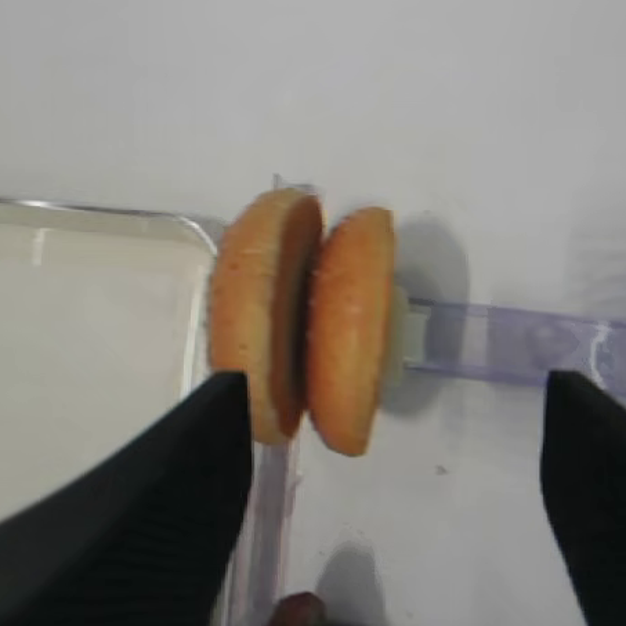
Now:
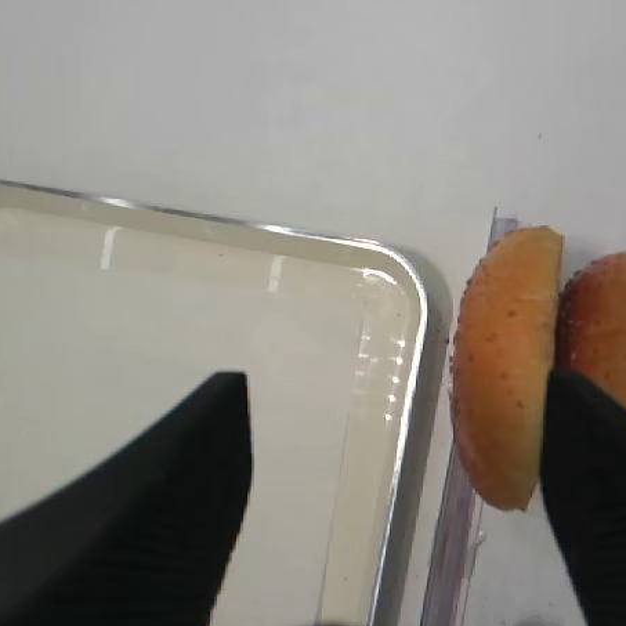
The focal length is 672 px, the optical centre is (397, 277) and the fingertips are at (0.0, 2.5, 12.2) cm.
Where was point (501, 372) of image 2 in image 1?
[228, 319]
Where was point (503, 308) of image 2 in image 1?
[228, 263]
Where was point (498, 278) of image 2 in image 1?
[232, 236]
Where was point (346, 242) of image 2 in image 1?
[143, 215]
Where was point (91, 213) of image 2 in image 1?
out of view
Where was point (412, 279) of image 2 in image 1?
[209, 247]
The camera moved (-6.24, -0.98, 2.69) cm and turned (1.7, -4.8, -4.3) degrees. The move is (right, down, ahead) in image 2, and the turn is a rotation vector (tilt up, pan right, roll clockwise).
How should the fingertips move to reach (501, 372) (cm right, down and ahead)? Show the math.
In image 1: (228, 319)
Lens distortion: small
With the camera's turn undone = (228, 319) rotated by (-1.7, 4.8, 4.3) degrees = (283, 328)
Parallax in x = 283 - 501 = -218 px
Pixels from centre = 283 - 397 = -114 px
Depth = (focal length · move right - pixels from centre · move ahead) / parallax = (672 · (-6.24) - (-114) · 2.69) / (-218) = (-4193.28 - (-306.66)) / (-218) = -3886.62 / (-218) = 17.8 cm
Right of the camera = (x - centre x) · depth / focal length = (501 - 397) · 17.8 / 672 = 2.8 cm
Down from the camera = (y - centre y) · depth / focal length = (372 - 277) · 17.8 / 672 = 2.5 cm
From the fingertips = (right, down, depth) - fingertips = (2.8, 2.5, 17.8) - (0.0, 2.5, 12.2) = (2.8, 0.0, 5.6) cm
Would the fingertips close on that exact spot? no
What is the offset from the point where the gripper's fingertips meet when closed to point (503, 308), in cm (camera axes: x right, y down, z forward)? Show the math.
In image 1: (228, 263)
Lens distortion: small
With the camera's turn undone = (228, 263) rotated by (-1.7, 4.8, 4.3) degrees = (288, 273)
Parallax in x = 288 - 503 = -215 px
Pixels from centre = 288 - 397 = -109 px
Depth = (focal length · move right - pixels from centre · move ahead) / parallax = (672 · (-6.24) - (-109) · 2.69) / (-215) = (-4193.28 - (-293.21)) / (-215) = -3900.07 / (-215) = 18.1 cm
Right of the camera = (x - centre x) · depth / focal length = (503 - 397) · 18.1 / 672 = 2.9 cm
Down from the camera = (y - centre y) · depth / focal length = (308 - 277) · 18.1 / 672 = 0.8 cm
From the fingertips = (right, down, depth) - fingertips = (2.9, 0.8, 18.1) - (0.0, 2.5, 12.2) = (2.9, -1.7, 5.9) cm
Would the fingertips close on that exact spot? no
